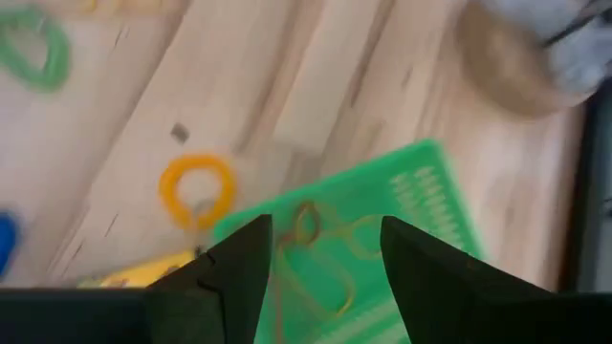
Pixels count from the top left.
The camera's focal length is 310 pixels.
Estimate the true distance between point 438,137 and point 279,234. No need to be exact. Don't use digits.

one hundred sixty-three millimetres

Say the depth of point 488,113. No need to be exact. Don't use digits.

two hundred ninety-one millimetres

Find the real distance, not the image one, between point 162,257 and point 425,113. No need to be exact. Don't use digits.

two hundred thirty-six millimetres

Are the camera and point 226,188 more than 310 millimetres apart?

nope

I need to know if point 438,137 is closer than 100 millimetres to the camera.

nope

